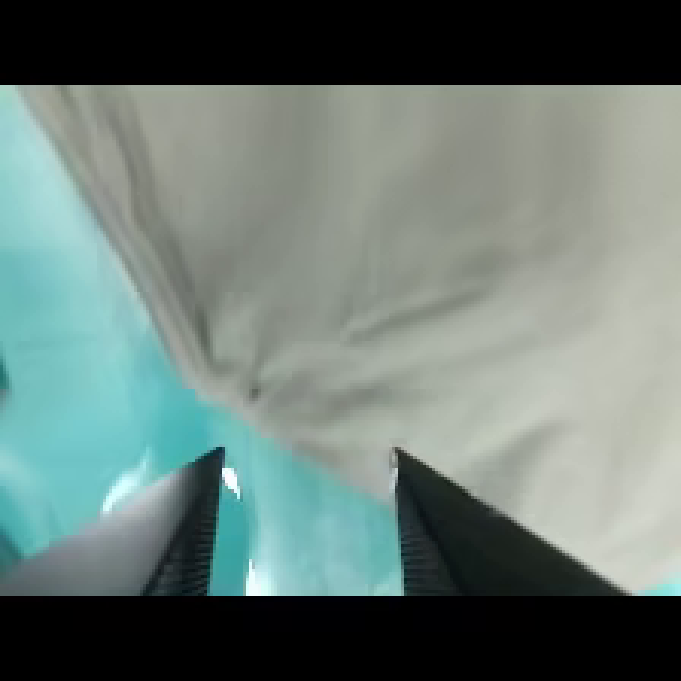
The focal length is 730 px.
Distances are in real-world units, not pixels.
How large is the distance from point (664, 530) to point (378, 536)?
0.133 metres

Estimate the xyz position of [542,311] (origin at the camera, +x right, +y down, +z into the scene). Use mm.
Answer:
(83, -15, 268)

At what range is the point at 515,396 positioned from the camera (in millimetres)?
287

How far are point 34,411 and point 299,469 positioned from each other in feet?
0.341

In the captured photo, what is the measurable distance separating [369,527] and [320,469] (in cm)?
4.0

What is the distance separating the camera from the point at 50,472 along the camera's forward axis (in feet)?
0.936

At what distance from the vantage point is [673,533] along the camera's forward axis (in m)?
0.337

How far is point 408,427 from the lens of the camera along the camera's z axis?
0.952 ft

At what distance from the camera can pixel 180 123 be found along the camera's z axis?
22.2 centimetres

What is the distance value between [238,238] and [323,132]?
44mm

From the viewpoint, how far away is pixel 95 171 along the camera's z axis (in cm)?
22.7

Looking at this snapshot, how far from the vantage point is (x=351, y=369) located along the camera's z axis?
274 mm

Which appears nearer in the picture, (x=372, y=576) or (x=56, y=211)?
(x=56, y=211)

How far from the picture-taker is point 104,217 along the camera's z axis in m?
0.235

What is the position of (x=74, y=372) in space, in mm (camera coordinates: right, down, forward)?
(-88, 7, 263)

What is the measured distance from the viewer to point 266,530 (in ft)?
1.022

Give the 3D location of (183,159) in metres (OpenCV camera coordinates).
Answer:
(-0.042, -0.060, 0.228)

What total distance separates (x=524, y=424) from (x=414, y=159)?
12.1 centimetres

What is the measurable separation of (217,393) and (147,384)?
26 millimetres
